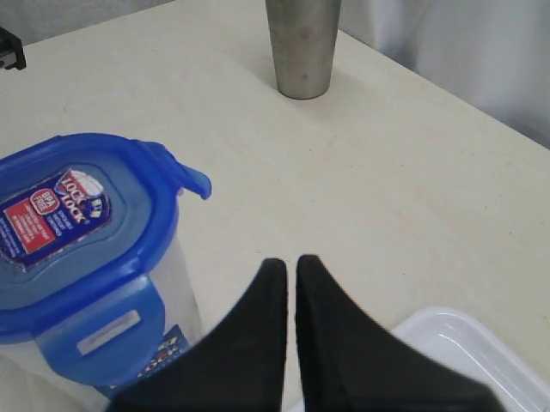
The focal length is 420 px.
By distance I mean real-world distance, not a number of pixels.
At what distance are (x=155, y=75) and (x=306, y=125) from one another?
0.22 m

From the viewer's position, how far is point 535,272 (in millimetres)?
332

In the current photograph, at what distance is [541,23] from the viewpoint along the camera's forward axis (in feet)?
1.27

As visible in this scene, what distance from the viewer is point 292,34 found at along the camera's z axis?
44.1 centimetres

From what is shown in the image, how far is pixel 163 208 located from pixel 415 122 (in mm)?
380

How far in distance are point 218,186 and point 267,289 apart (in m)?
0.32

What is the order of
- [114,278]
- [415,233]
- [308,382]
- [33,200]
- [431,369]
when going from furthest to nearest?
[415,233] > [33,200] > [114,278] > [308,382] > [431,369]

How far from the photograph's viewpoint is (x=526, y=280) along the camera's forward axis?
12.90 inches

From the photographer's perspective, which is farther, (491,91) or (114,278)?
(491,91)

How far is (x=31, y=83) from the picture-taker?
54.1 cm

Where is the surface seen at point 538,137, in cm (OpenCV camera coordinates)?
(27.3, -5.3, 44.2)

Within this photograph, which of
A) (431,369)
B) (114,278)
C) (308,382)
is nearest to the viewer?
(431,369)

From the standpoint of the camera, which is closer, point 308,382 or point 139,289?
point 308,382

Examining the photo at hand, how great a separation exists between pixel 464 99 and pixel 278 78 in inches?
8.51

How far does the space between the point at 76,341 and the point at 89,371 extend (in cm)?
1.2

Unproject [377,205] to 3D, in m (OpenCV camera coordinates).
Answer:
(0.094, 0.015, 0.384)

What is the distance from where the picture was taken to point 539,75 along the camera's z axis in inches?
16.22

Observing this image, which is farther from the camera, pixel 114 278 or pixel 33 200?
pixel 33 200

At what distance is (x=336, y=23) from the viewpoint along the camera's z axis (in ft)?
1.48

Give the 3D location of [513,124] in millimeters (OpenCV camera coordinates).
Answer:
(256, -69, 458)

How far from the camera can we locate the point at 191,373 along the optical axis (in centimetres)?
6.1

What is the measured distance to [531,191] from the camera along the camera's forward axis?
39.0 centimetres

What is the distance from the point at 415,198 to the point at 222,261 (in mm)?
184
